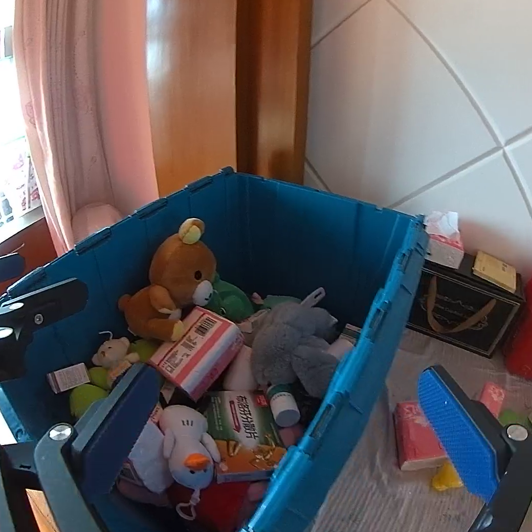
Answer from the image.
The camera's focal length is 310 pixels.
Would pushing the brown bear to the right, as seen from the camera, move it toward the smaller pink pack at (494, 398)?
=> Yes.
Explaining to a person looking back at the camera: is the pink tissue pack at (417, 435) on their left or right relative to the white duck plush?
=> Left.
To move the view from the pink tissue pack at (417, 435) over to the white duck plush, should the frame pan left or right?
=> Left.
